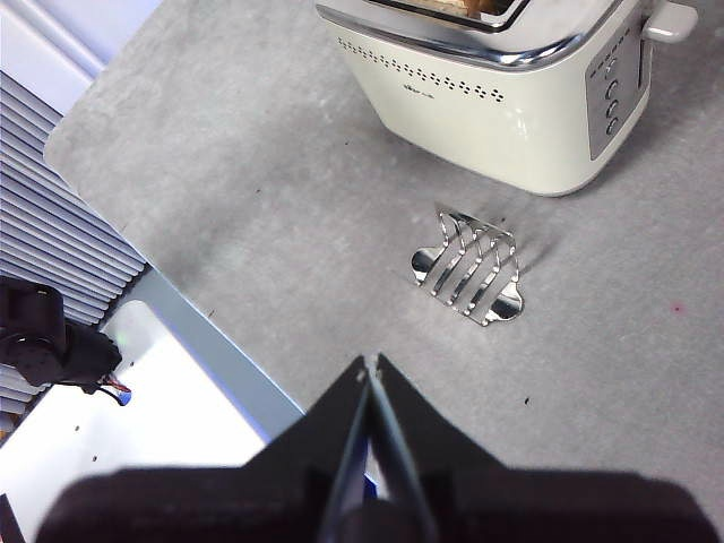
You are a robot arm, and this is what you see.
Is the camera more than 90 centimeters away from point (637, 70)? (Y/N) N.
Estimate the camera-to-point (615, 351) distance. Approximately 39.2 centimeters.
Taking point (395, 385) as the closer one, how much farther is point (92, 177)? Approximately 65.5 centimeters.
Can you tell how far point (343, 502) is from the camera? Approximately 8.6 centimeters.
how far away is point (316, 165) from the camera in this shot Approximately 59.4 centimeters.
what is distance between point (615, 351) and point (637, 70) Approximately 21.0 centimeters.
